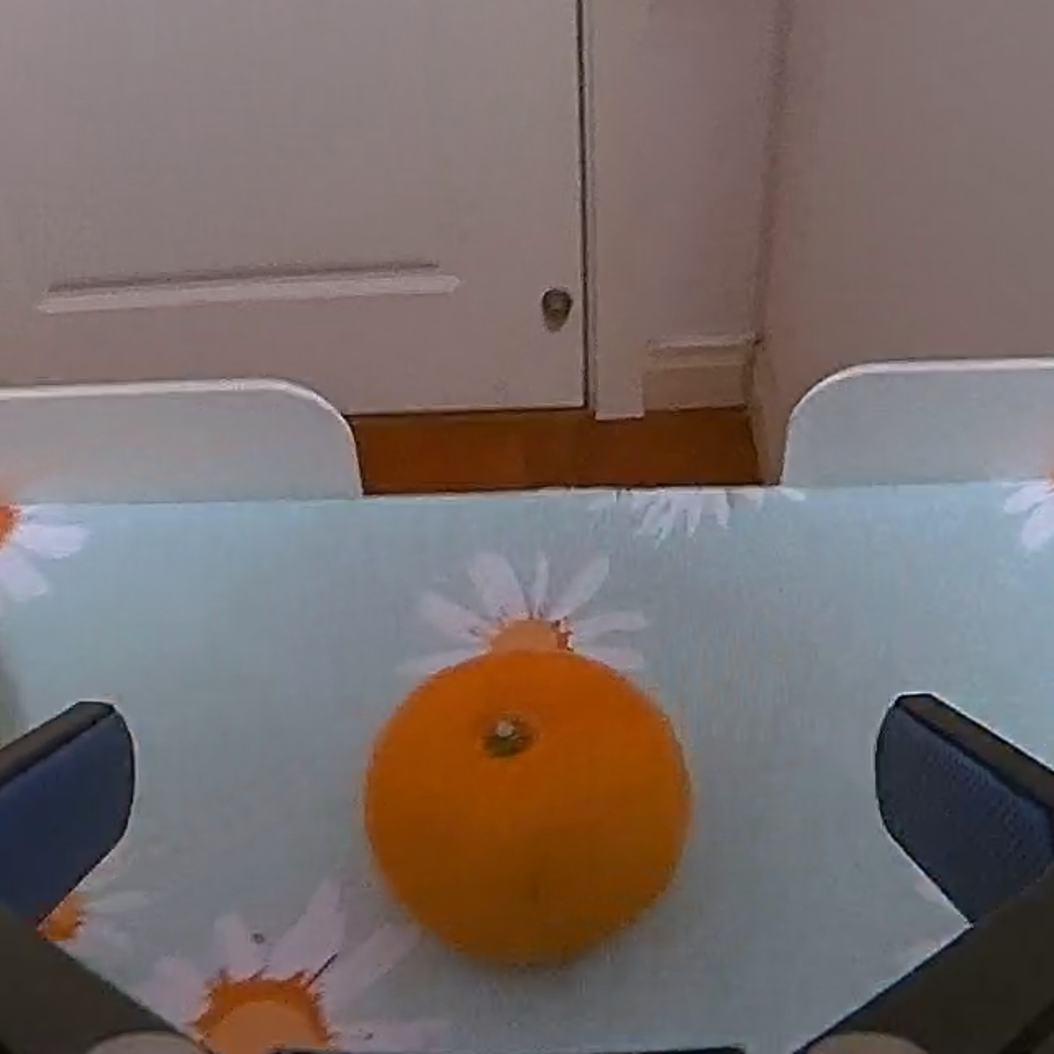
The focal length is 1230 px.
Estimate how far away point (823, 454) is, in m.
0.29
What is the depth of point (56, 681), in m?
0.27
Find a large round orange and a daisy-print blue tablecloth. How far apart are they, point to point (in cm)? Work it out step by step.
Large round orange: pixel (527, 807), depth ≈ 19.7 cm
Daisy-print blue tablecloth: pixel (851, 615), depth ≈ 27.2 cm
Gap across the image ≈ 7.8 cm
Depth gap = 27.2 − 19.7 = 7.5 cm
Straight-line distance = √(gap across the image² + depth gap²) = √(7.8² + 7.5²) = 10.8 cm
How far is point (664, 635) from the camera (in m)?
0.27
